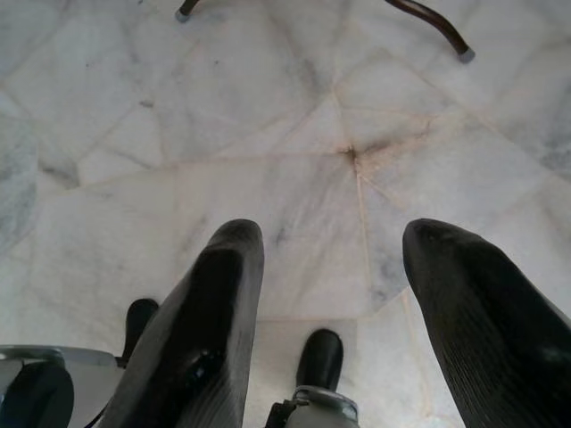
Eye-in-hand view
Question: For this image, determine the depth of the point at 103,297. I need it in millimeters.
Answer: The depth is 715 millimetres.

Question: Guess how far the point at 407,149 is from the lens. I need it in millimeters.
Answer: Maybe 708 millimetres.

Question: Estimate how far the point at 277,269 lies from the point at 200,124 in the physical scene. I need it in millimeters.
Answer: Looks like 360 millimetres.

Question: Which sits in front relative to the camera, the point at 544,264 or the point at 200,124?
Answer: The point at 544,264, by the look of it.

